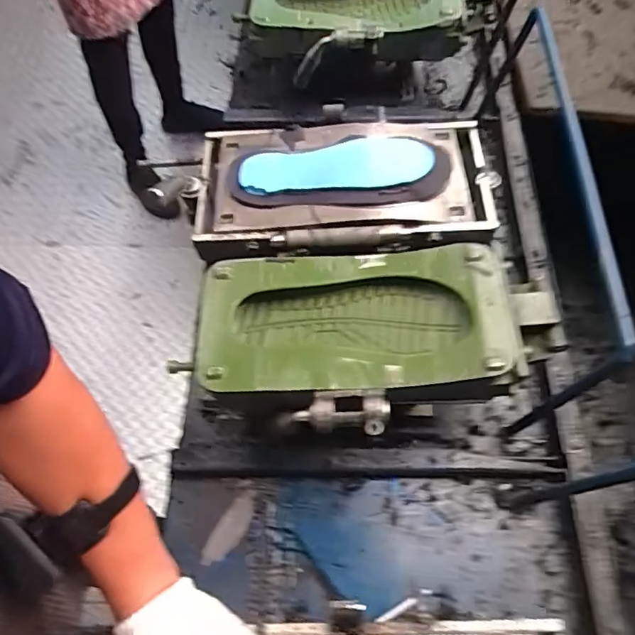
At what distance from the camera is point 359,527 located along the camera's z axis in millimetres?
661

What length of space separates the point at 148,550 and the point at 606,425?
4.333ft

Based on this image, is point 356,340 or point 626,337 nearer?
point 626,337

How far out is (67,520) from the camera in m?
0.420

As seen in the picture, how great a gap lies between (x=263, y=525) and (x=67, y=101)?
2.218 meters

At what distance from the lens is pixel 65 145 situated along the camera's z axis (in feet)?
7.003

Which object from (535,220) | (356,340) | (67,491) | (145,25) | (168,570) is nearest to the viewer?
(67,491)

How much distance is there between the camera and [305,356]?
598 millimetres

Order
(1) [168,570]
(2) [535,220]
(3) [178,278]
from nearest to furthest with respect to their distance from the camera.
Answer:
(1) [168,570], (2) [535,220], (3) [178,278]

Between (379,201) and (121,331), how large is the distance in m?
1.178

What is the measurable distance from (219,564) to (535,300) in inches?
18.84

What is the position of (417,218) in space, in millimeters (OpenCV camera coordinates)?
(125, -124, 680)

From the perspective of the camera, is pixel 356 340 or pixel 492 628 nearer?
pixel 492 628

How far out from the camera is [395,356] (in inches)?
23.47

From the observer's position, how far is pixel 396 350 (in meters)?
0.609

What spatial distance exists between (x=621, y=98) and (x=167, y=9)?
1.440 metres

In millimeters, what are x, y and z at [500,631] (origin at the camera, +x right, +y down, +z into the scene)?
(159, 272, 472)

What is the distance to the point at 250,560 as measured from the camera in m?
0.651

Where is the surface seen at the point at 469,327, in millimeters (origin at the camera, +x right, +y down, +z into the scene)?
(167, 11, 600)

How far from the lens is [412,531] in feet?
2.164

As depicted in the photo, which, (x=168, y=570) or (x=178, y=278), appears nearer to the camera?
(x=168, y=570)

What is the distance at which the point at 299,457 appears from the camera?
67.7 centimetres

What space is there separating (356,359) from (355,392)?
0.039 metres
